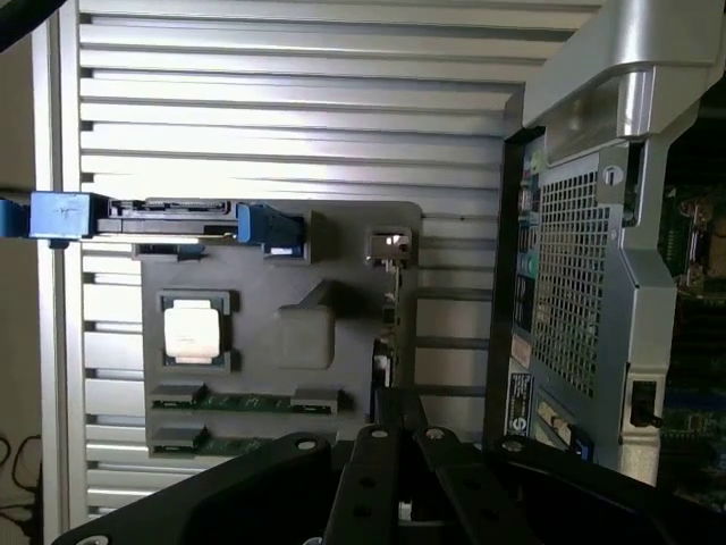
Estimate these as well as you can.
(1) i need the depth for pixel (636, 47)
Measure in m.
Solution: about 0.17m
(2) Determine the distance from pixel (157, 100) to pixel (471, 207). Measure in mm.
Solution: about 261mm
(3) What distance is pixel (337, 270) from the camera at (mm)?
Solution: about 346mm
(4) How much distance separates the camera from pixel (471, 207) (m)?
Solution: about 0.35m
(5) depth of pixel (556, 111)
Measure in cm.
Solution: about 25cm
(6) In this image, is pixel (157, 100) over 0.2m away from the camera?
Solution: yes
